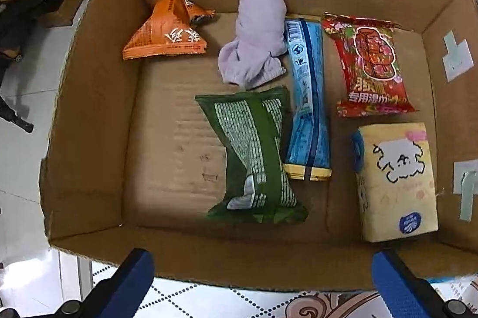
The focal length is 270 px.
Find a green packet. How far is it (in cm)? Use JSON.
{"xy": [246, 120], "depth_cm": 20.1}
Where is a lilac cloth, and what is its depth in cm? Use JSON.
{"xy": [249, 63], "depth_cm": 21.5}
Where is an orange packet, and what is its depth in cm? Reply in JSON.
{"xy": [166, 31], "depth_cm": 20.3}
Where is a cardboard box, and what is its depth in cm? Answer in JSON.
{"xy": [134, 163], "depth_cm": 24.2}
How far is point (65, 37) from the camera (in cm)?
104.3
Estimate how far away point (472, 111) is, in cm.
17.6
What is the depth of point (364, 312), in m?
0.235
